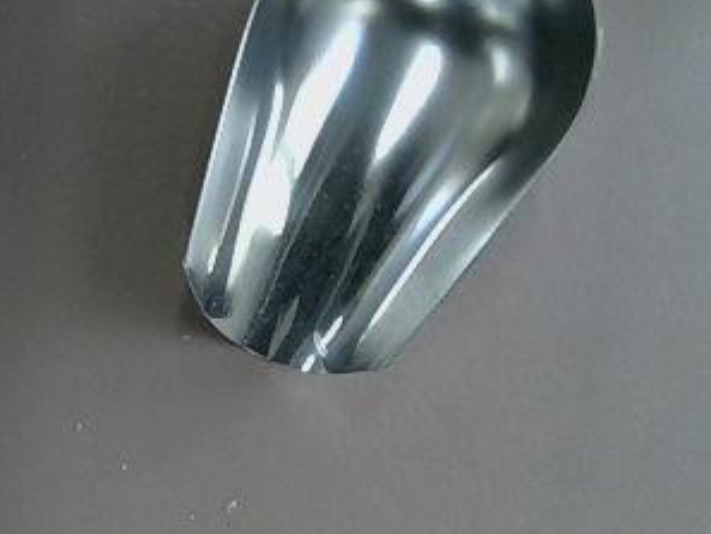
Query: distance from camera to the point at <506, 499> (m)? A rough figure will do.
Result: roughly 0.36 m
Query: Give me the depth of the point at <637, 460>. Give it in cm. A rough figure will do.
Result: roughly 37 cm
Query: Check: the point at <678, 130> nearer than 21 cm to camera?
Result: no
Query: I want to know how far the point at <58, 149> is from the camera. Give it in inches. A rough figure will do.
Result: roughly 13 in
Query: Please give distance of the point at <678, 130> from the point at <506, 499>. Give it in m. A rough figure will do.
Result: roughly 0.13 m
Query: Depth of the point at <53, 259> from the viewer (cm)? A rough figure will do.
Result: roughly 34 cm
